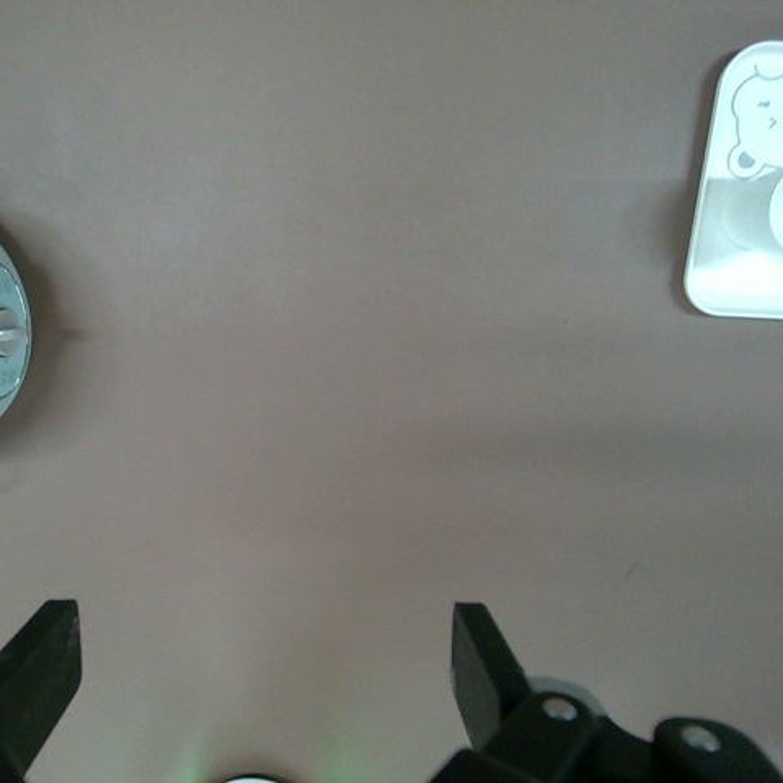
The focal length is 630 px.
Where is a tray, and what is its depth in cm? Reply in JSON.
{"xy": [741, 287], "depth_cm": 55.4}
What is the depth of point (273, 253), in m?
0.582
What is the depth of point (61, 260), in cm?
59.7
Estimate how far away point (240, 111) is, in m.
0.559
